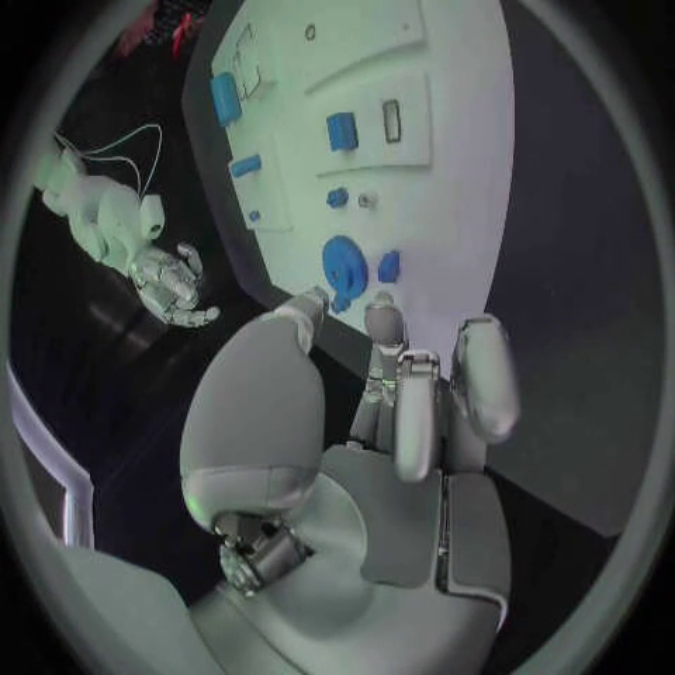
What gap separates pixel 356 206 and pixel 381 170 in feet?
0.13

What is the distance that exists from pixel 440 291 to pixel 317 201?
0.15 metres

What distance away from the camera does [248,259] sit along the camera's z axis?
435 millimetres

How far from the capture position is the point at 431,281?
152 mm

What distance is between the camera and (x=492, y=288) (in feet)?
0.38

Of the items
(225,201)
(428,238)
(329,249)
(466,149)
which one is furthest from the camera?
(225,201)

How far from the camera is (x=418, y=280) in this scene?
0.16 metres

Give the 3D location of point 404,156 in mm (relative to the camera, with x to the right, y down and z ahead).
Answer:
(44, -99, 103)

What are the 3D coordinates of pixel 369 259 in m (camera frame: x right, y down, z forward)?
(0.030, -0.064, 0.187)

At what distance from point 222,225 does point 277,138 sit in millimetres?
389

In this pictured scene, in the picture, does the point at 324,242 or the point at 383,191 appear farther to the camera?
the point at 324,242

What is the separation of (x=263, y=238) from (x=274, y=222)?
76 mm

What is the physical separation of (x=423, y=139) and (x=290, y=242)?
216 millimetres

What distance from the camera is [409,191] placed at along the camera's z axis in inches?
4.76

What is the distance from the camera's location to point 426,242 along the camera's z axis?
13.5 centimetres

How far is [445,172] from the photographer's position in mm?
96

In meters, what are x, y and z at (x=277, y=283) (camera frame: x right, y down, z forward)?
(-0.125, -0.089, 0.369)

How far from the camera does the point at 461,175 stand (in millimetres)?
90

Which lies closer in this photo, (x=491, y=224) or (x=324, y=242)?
(x=491, y=224)

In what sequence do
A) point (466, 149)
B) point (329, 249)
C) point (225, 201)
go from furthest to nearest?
point (225, 201) > point (329, 249) > point (466, 149)

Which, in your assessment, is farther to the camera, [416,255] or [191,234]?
[191,234]

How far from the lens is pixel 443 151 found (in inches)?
3.50

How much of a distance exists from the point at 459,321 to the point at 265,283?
1.348 feet
